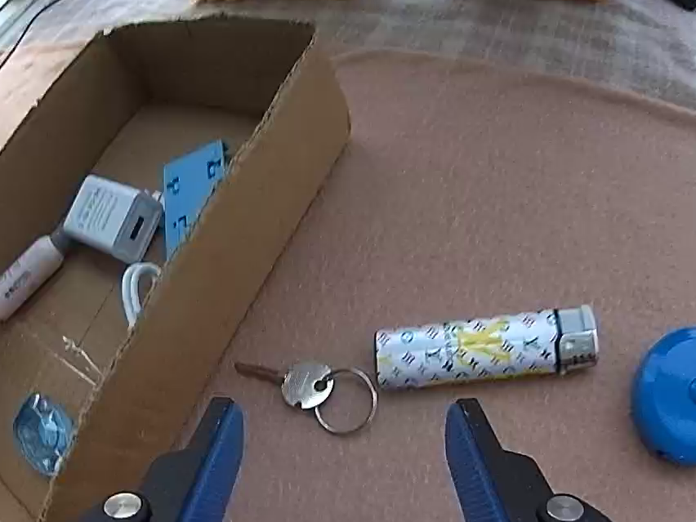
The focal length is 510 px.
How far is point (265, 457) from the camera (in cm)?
18.7
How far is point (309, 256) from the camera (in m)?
0.222
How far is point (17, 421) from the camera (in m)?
0.199
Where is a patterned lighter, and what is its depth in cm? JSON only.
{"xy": [551, 340], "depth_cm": 16.8}
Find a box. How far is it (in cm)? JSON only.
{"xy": [151, 93], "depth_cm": 29.9}
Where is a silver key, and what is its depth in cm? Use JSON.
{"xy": [310, 381], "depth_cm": 19.4}
